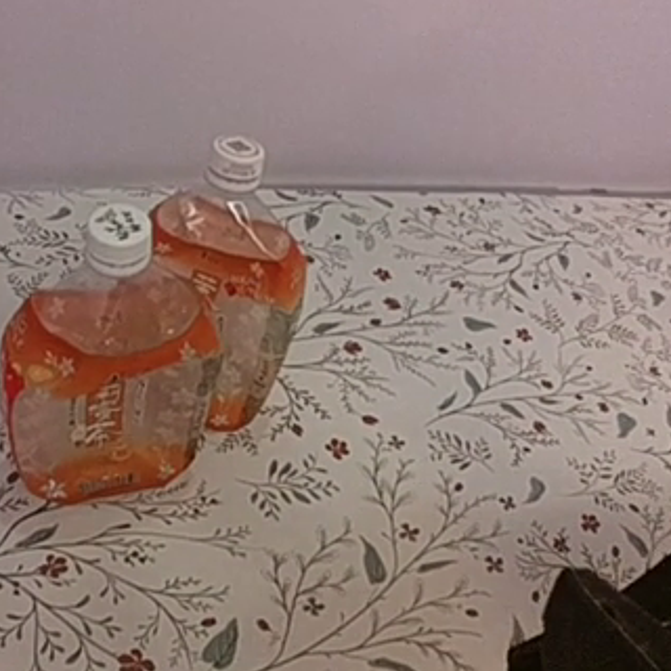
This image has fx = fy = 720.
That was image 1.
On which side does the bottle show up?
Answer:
left
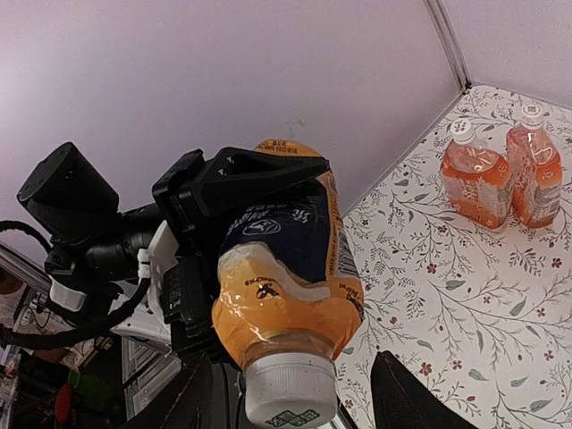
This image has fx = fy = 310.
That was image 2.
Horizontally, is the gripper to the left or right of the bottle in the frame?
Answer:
left
